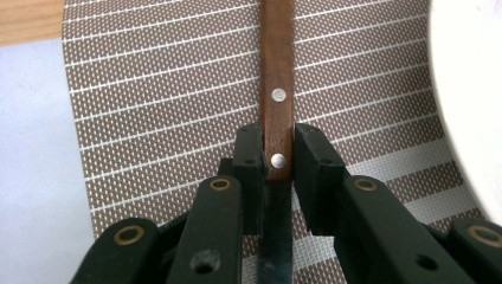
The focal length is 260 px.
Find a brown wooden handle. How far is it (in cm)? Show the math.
Pixel: (276, 36)
Opposite edges: (261, 91), (293, 91)
Size in the image = 293 − 261 = 32 px
Physical size ≈ 1.3 cm
Depth = focal length × physical size ÷ size in the image = 260 × 1.3 ÷ 32 = 10.6 cm
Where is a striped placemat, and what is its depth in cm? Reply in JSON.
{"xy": [161, 56], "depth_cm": 12.1}
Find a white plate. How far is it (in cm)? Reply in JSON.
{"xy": [465, 20], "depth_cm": 10.2}
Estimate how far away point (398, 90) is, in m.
0.127
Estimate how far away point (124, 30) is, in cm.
12.3
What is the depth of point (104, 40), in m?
0.121
